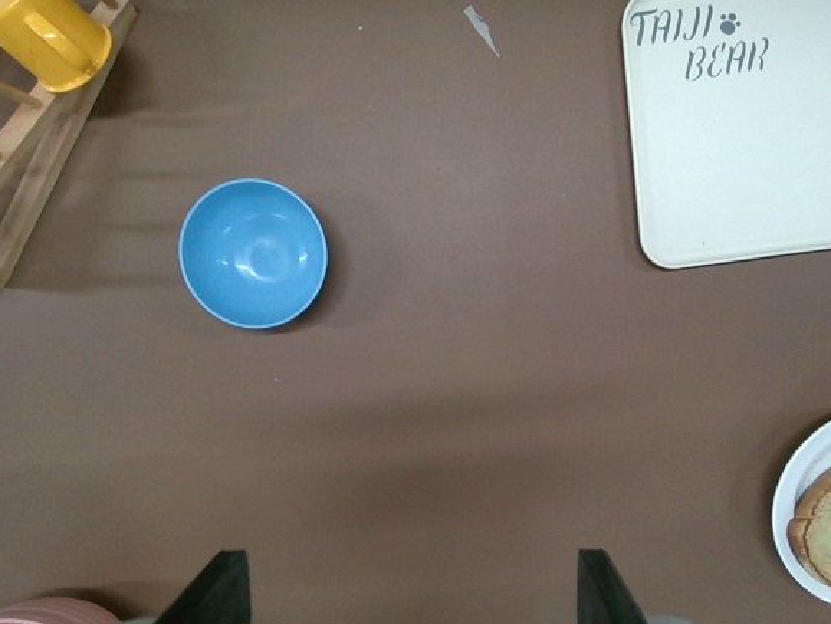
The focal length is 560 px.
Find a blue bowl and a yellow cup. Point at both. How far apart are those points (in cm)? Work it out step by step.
Blue bowl: pixel (252, 240), depth ≈ 54.7 cm
Yellow cup: pixel (51, 36), depth ≈ 44.4 cm
Gap in the image plane ≈ 19.0 cm
Depth gap = 54.7 − 44.4 = 10.3 cm
Total distance = √(gap in the image plane² + depth gap²) = √(19.0² + 10.3²) = 21.6 cm
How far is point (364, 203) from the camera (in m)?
0.554
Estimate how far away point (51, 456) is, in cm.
58.0
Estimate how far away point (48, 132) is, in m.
0.526
